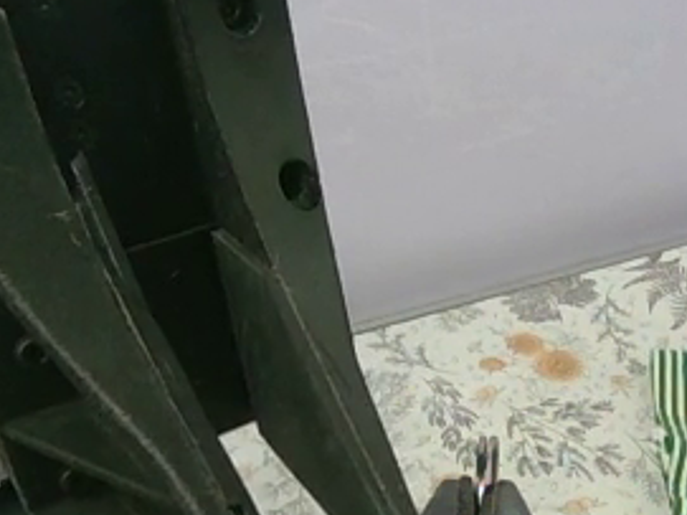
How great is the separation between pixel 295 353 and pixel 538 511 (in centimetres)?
53.1

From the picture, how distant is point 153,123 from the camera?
193 millimetres

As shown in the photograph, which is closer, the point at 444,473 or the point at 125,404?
the point at 125,404

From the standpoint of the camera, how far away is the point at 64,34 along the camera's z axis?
7.10 inches

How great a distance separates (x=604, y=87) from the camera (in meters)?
0.895

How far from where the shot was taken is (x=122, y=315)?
17.1 cm

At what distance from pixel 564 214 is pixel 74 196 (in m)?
0.817

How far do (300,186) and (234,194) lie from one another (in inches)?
0.50

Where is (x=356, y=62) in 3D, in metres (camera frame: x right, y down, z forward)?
(0.013, -0.154, 0.821)

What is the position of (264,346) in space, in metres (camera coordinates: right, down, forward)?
(-0.015, 0.017, 0.194)

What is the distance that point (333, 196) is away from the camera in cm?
87.5

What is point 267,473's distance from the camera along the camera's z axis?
0.734 metres

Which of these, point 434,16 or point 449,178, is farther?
point 449,178

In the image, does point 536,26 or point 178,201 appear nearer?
point 178,201

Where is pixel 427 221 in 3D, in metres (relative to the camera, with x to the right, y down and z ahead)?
(0.077, -0.031, 0.912)

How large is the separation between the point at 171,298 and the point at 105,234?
0.026m

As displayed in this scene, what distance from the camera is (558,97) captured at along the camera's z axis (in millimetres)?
886

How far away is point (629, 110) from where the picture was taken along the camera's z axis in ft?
3.000

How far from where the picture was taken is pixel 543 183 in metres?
0.928

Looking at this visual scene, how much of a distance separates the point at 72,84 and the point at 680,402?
2.097 ft

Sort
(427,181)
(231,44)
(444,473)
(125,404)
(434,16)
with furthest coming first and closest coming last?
(427,181) > (434,16) > (444,473) > (231,44) > (125,404)

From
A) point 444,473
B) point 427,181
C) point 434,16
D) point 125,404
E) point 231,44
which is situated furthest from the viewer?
point 427,181

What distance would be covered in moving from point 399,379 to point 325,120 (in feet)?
0.720
